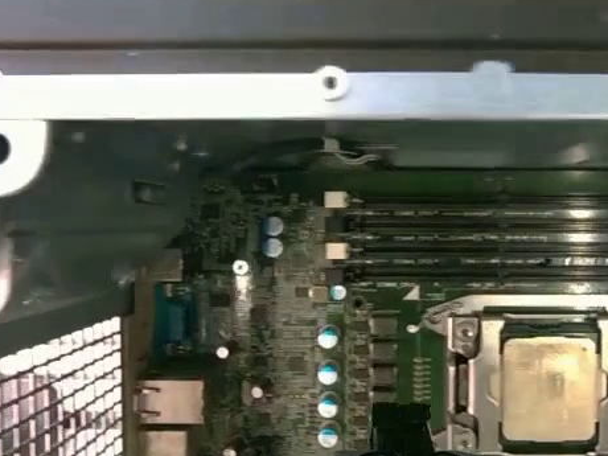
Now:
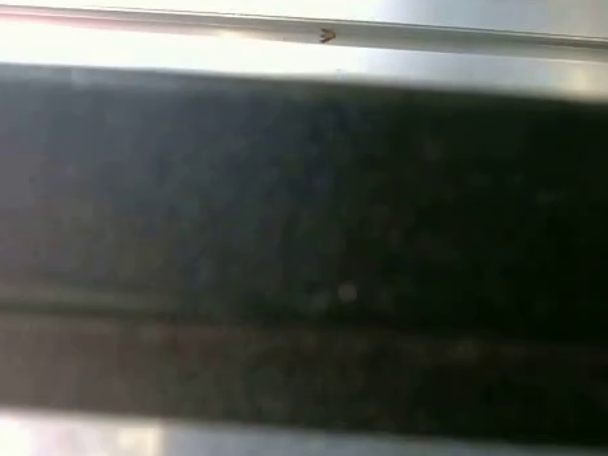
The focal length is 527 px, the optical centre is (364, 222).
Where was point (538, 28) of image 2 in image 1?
out of view
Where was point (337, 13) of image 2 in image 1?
out of view
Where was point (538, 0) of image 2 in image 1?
out of view
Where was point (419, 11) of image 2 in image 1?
out of view
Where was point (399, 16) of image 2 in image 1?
out of view
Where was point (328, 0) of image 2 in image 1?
out of view
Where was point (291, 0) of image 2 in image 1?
out of view
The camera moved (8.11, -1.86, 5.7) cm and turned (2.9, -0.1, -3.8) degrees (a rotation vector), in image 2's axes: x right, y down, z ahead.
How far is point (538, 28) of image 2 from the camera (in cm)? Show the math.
Match in image 1: out of view, so can't triangulate
Estimated depth ≈ 19.8 cm
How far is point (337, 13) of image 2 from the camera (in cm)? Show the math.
Match in image 1: out of view, so can't triangulate
Estimated depth ≈ 19.9 cm
